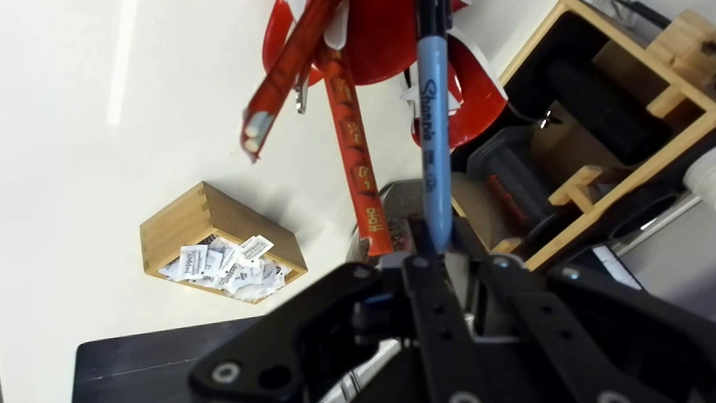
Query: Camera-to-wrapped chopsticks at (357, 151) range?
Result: 24.0 cm
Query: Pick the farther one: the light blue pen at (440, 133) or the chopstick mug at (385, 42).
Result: The chopstick mug
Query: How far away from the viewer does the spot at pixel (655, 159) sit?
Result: 35.5 cm
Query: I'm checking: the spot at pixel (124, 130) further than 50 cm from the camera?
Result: Nope
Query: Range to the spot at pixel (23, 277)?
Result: 45.2 cm
